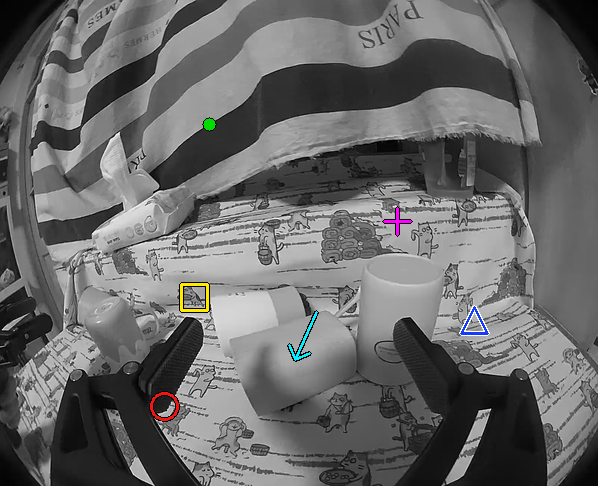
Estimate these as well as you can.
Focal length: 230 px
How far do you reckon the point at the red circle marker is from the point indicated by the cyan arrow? 4.8 inches.
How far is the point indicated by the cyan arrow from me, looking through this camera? 6.7 inches.
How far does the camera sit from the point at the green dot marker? 11.4 inches.
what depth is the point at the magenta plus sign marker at 10.3 inches.
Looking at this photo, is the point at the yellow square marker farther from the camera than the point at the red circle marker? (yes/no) Yes.
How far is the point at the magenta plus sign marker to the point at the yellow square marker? 12.3 inches.
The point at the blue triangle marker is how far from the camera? 10.1 inches.
